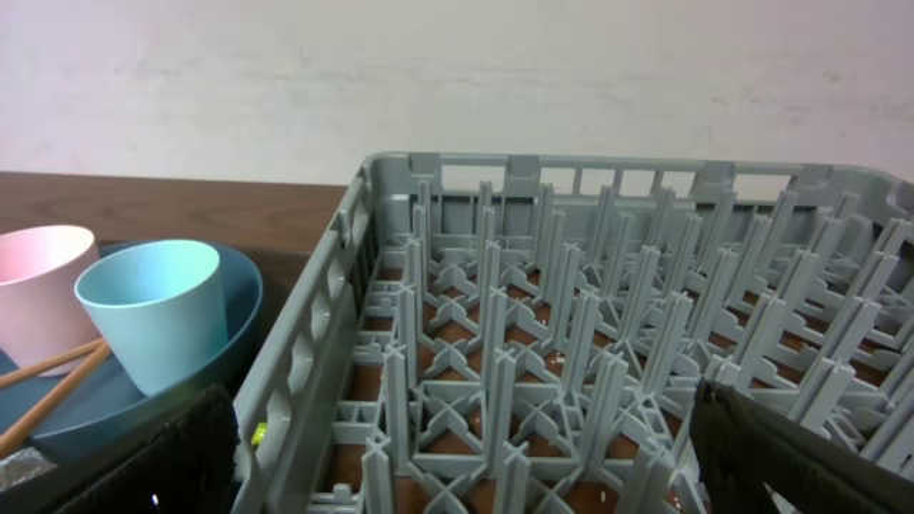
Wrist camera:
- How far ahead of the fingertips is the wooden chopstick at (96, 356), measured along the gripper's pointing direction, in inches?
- roughly 6.3 in
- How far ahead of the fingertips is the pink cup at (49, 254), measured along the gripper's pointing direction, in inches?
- roughly 8.2 in
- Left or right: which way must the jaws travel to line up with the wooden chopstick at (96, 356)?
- left
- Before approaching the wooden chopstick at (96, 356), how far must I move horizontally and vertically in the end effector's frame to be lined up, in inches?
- left: 8.8 in / down: 4.1 in
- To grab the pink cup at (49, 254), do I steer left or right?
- left
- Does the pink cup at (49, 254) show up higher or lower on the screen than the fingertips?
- higher
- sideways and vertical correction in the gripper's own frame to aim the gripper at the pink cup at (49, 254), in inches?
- left: 10.8 in / down: 2.3 in
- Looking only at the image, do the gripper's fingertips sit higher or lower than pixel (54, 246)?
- lower
